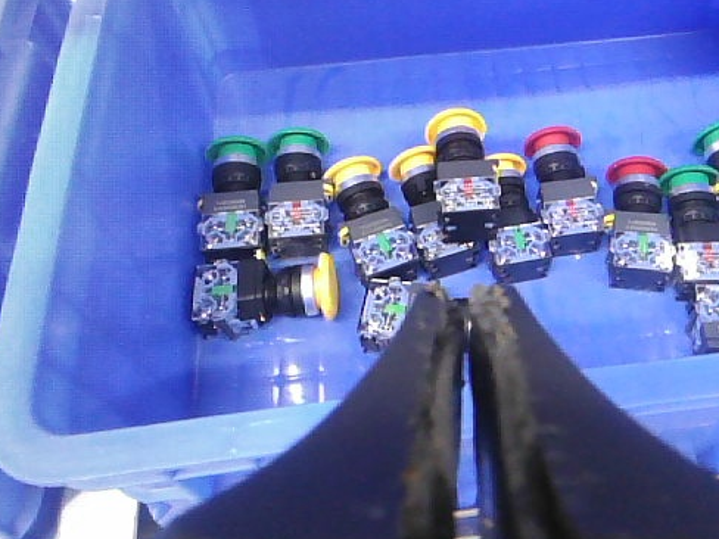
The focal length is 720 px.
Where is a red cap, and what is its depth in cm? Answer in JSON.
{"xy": [632, 165], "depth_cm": 44.7}
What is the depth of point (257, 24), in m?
0.485
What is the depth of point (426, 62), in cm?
53.0
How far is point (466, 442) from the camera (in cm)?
14.6
